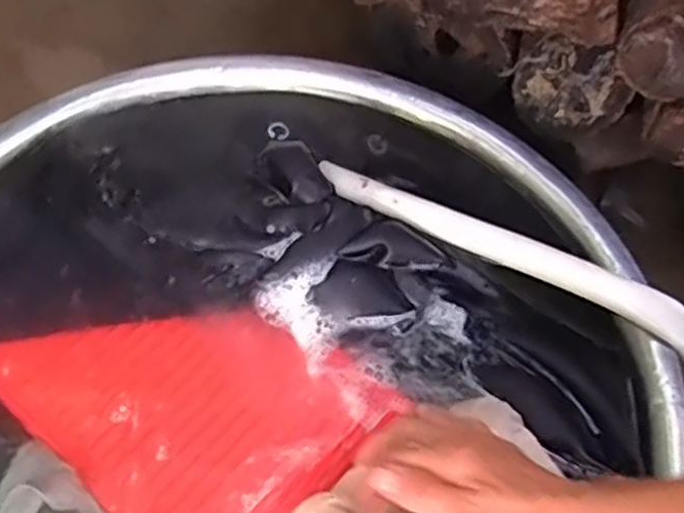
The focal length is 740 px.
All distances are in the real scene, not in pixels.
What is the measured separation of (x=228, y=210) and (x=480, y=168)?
0.770ft

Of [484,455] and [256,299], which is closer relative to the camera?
[484,455]

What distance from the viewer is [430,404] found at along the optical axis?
56.5 centimetres

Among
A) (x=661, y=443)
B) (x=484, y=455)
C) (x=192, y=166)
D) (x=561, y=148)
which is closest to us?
(x=484, y=455)

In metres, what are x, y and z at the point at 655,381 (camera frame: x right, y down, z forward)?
(0.243, 0.097, 0.566)

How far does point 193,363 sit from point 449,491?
230mm

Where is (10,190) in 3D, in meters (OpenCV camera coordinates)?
(-0.276, -0.055, 0.631)

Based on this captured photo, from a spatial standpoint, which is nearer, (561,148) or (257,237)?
(257,237)

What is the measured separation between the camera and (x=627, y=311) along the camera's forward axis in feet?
1.916

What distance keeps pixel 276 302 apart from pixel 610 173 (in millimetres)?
435

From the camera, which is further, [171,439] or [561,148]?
[561,148]

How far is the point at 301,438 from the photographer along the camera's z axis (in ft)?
1.796

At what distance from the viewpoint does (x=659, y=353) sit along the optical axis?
0.576m

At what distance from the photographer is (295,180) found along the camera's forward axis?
66.1 centimetres

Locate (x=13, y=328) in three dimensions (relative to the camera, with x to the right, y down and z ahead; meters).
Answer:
(-0.262, 0.058, 0.605)

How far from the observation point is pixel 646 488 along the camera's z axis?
1.300 feet

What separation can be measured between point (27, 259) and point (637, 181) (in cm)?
61.7

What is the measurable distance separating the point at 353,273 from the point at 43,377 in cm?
25.1

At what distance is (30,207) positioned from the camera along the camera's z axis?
623 millimetres

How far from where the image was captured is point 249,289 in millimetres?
607

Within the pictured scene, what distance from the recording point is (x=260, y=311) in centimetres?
59.7

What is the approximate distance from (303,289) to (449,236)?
13.7 centimetres

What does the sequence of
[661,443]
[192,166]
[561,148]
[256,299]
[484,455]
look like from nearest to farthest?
[484,455]
[661,443]
[256,299]
[192,166]
[561,148]
